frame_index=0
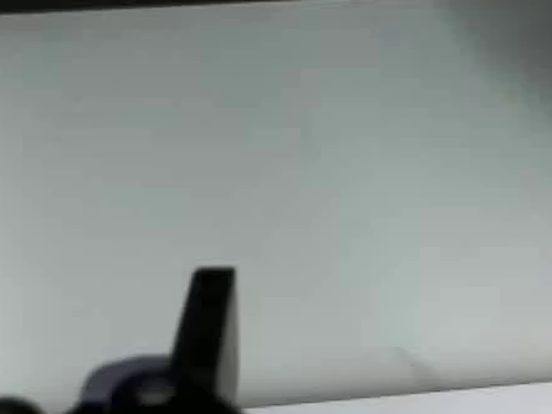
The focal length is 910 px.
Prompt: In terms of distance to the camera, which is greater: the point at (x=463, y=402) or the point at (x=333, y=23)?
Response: It's the point at (x=333, y=23).

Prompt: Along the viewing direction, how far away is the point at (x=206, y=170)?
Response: About 0.884 meters.

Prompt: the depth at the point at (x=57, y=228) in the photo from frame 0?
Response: 0.823 meters or so.

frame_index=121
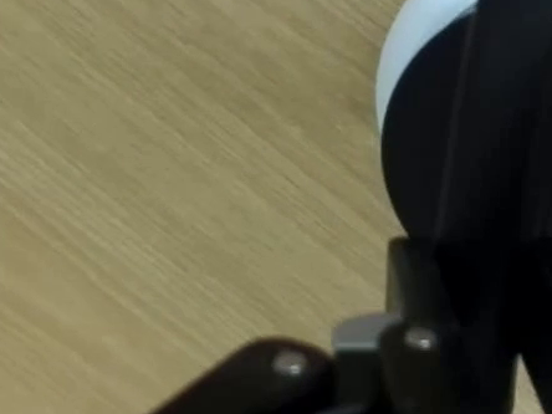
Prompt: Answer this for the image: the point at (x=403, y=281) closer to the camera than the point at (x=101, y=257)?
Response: Yes

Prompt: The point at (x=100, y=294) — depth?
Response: Its depth is about 0.519 meters.

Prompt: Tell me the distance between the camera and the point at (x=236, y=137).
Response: Approximately 0.474 meters.

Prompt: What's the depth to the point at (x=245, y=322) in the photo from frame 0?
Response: 0.742 meters, roughly.

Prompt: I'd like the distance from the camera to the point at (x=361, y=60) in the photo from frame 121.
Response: Maybe 0.448 meters.

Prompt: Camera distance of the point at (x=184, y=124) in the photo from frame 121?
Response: Somewhere near 0.479 meters.

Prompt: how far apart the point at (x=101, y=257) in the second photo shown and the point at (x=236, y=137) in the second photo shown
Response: approx 0.107 meters

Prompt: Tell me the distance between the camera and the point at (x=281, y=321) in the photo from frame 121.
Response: 0.497 meters.

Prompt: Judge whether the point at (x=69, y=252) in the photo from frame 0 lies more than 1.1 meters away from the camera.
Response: No

